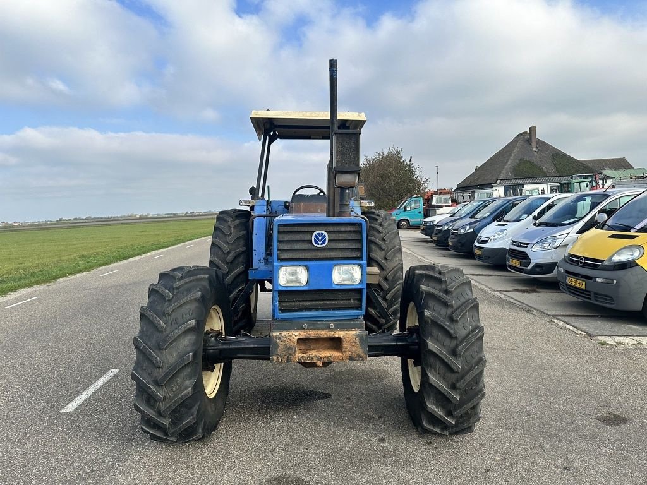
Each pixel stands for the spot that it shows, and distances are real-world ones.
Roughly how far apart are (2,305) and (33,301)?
20.2 inches

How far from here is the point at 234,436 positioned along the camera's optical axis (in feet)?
11.2

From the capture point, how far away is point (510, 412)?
12.2 ft

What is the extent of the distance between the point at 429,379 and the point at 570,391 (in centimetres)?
181

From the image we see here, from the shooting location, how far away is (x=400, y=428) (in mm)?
3479

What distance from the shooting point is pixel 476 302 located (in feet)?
10.8

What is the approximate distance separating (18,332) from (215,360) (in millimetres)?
5022

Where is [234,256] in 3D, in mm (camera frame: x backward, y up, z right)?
(-4773, -141, -878)

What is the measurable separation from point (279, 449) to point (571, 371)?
10.0ft

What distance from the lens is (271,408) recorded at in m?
3.88

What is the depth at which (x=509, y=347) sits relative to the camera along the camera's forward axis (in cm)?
551

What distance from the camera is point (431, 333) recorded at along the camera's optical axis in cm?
314

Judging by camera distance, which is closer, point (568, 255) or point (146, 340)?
point (146, 340)

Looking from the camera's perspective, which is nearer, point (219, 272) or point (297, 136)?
point (219, 272)

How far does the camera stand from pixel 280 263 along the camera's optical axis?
3.43 m

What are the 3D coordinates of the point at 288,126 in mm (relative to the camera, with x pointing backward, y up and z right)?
(-6145, 1476, -447)

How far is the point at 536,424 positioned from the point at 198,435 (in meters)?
2.41

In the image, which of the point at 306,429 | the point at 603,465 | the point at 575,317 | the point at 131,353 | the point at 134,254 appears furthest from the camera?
the point at 134,254

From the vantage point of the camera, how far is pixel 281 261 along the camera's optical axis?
11.3 ft

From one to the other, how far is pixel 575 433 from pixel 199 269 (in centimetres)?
289

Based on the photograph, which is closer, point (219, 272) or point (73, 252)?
point (219, 272)

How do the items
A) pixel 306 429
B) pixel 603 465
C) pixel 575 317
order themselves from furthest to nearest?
pixel 575 317, pixel 306 429, pixel 603 465

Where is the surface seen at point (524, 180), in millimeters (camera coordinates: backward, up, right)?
(-42062, 5370, 17486)
